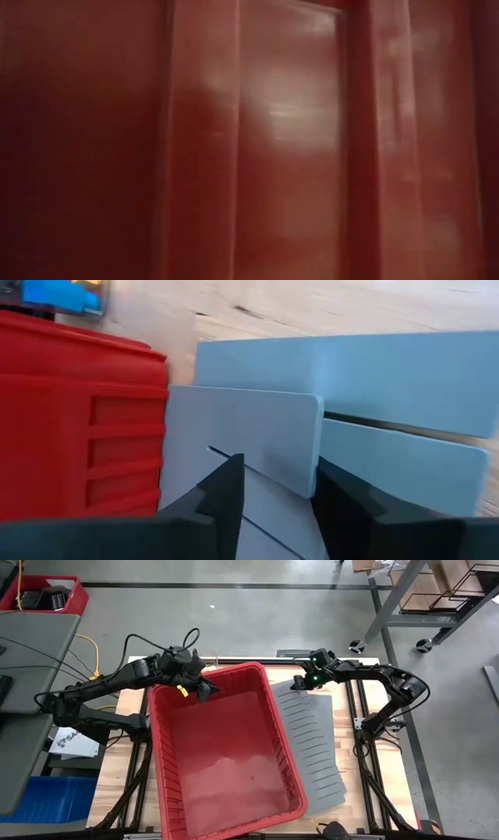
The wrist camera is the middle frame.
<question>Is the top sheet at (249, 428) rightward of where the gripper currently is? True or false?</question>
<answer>False.</answer>
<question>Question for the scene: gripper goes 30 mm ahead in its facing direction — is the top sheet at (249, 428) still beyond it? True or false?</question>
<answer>False.</answer>
